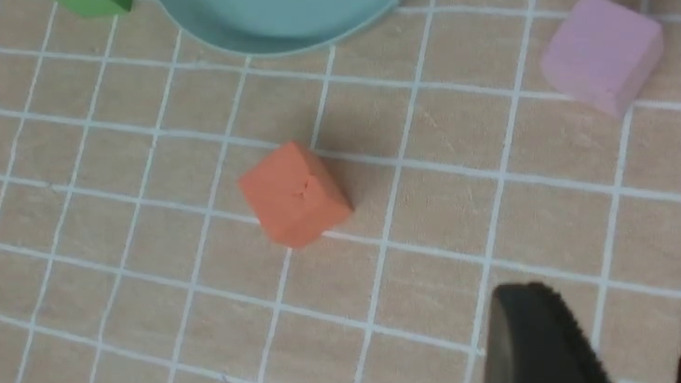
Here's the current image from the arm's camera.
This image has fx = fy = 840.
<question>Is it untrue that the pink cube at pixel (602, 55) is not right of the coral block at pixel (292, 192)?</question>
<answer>yes</answer>
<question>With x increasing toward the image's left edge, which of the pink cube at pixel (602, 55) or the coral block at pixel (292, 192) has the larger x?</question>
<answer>the coral block</answer>
